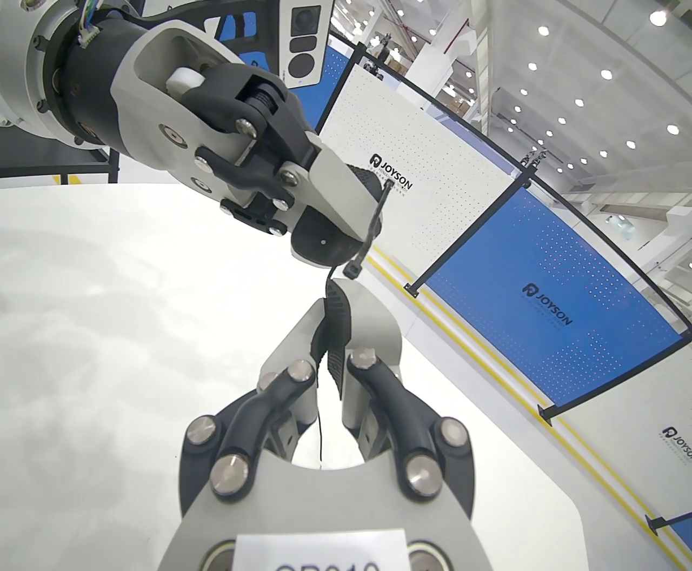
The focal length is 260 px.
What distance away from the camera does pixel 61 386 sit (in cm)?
20.8

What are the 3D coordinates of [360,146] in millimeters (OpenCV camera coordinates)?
(137, -891, 1755)

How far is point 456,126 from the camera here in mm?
1507

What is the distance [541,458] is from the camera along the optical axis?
5.298 ft

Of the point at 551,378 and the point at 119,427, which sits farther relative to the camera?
the point at 551,378

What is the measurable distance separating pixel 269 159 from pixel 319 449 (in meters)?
0.296

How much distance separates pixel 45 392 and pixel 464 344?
2.085 metres

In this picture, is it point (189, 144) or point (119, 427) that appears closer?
point (189, 144)

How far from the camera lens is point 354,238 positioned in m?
0.142

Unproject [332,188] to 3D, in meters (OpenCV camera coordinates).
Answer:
(-0.003, -0.042, 0.123)

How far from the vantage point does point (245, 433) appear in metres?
0.065

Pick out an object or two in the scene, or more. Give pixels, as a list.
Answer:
- zip tie [373,226]

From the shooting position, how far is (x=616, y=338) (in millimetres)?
1524

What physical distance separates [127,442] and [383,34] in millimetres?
6862

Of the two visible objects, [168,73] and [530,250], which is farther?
[530,250]

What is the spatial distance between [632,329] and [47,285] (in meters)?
2.384

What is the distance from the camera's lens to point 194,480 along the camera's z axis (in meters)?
0.061

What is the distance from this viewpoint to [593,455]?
71.50 inches
